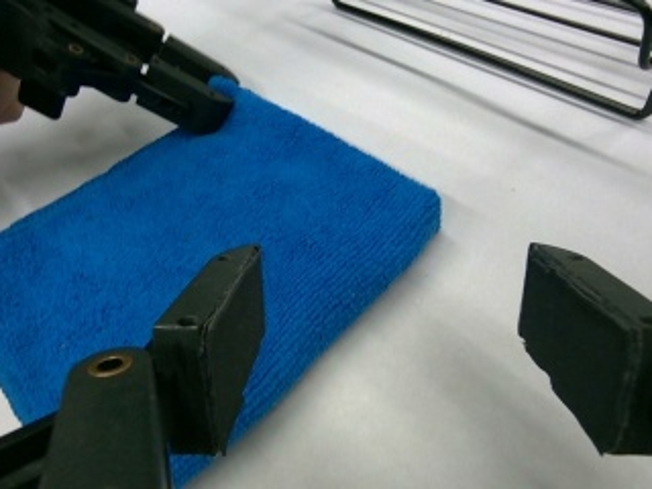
Between the point at (60,278) and the cloth located at (208,214), the distance is 0.06 metres.
The range from the camera to the cloth located at (208,214) is 0.19 metres.
The z-distance from the camera to the point at (227,58) is 0.28 metres.
The camera is separated from the point at (612,133) by 0.18 metres.
The point at (345,164) has a depth from the camera of 0.18 metres.
